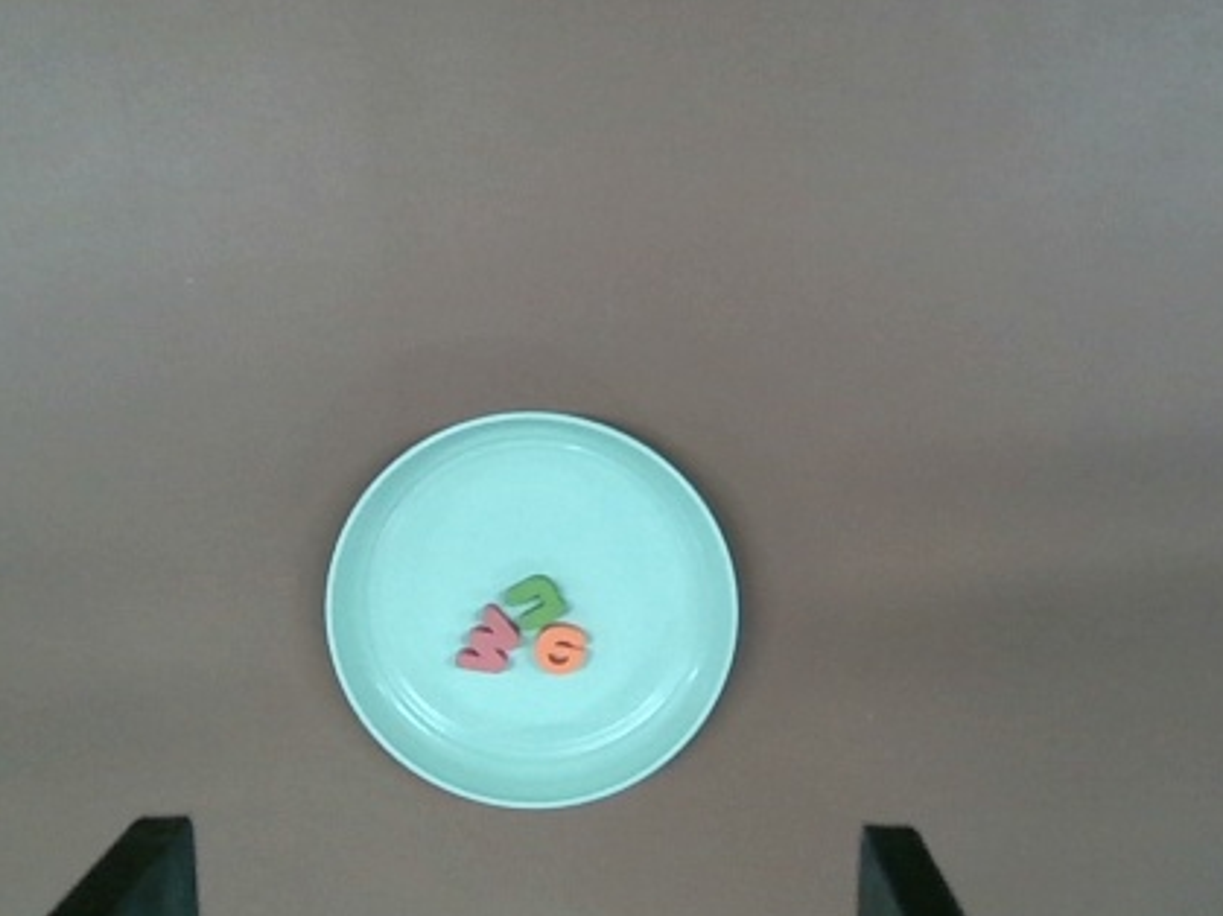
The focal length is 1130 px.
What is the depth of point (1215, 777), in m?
0.578
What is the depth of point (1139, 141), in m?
0.529
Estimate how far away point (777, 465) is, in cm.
55.5
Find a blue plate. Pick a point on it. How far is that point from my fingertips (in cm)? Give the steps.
Where the fingertips would meet: pixel (536, 850), depth ~ 16.4 cm
Blue plate: pixel (503, 500), depth ~ 55.3 cm
Forward = object depth - fingertip depth = 55.3 - 16.4 = 38.9 cm
Right of the fingertips ~ -4.2 cm
Down from the fingertips ~ -3.0 cm
Total distance = sqrt(forward**2 + right**2 + down**2) = sqrt(38.9**2 + (-4.2)**2 + (-3.0)**2) = 39.2 cm
